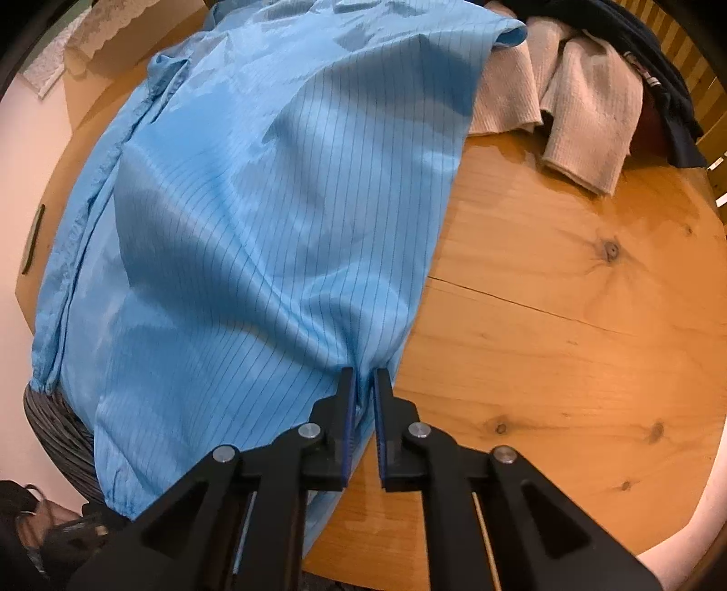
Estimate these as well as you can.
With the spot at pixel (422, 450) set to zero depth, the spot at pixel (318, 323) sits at 5.7 centimeters.
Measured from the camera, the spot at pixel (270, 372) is 12.6 centimeters away.
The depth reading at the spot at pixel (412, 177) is 12.5 centimeters.
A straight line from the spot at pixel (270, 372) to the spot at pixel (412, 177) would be 11.7 centimeters long.
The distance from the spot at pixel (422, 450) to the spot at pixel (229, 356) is 10.8 centimeters.
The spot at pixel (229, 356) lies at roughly 13.1 centimeters from the camera.
